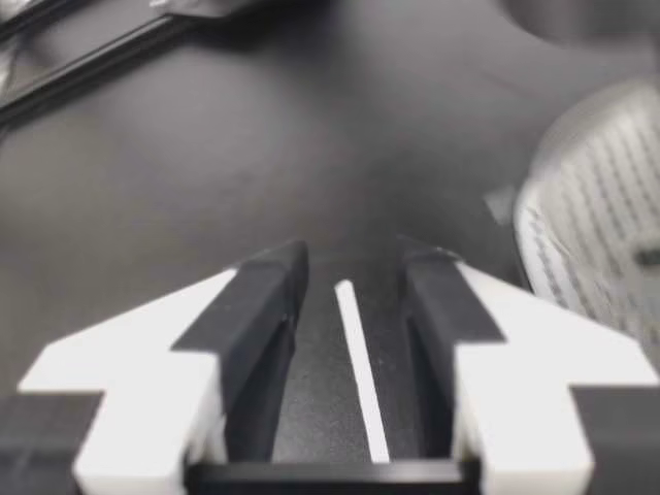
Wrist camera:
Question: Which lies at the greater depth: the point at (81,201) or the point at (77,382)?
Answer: It's the point at (81,201).

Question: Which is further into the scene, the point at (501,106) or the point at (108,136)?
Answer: Probably the point at (108,136).

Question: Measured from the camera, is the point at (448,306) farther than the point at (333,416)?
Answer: nope

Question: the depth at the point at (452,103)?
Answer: Maybe 17.8 inches.

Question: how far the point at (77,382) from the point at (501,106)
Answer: Straight line: 16.1 inches.

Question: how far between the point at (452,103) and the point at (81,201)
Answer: 12.1 inches or so.

